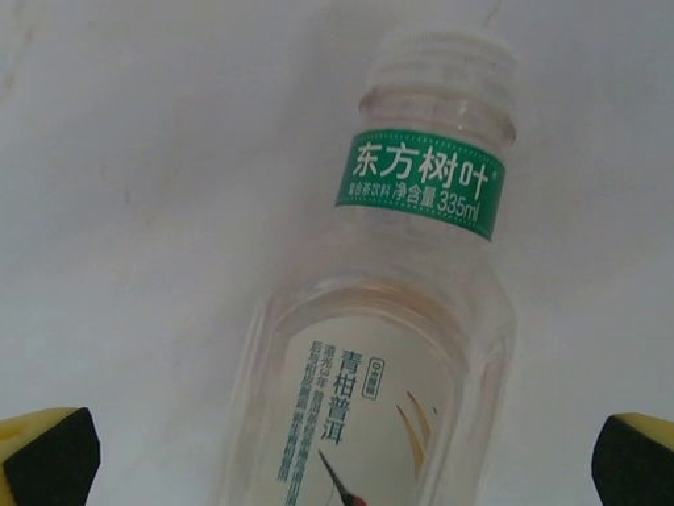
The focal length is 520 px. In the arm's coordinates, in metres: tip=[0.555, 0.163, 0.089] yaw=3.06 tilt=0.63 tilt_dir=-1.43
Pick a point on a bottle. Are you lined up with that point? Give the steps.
Bottle: pixel (374, 365)
Spot straight below the gripper: (351, 431)
Gap right in the image ~ 0.004 m
Gap up in the image ~ 0.012 m
Image right, in the arm's axes = (cos(yaw), sin(yaw)) = (cos(3.06), sin(3.06)) = (-0.997, 0.082)
Image up, in the arm's axes = (-sin(yaw), cos(yaw)) = (-0.082, -0.997)
Move = gap right * image right + gap up * image up = 0.004 * (-0.997, 0.082) + 0.012 * (-0.082, -0.997) = (-0.005, -0.012) m
Target = tip + move = (0.555, 0.163) + (-0.005, -0.012) = (0.550, 0.151) m
Length of the move = sqrt((-0.005)**2 + (-0.012)**2) = 0.013 m
Lined up (within 0.02 m)? 0.013 < 0.02, so yes
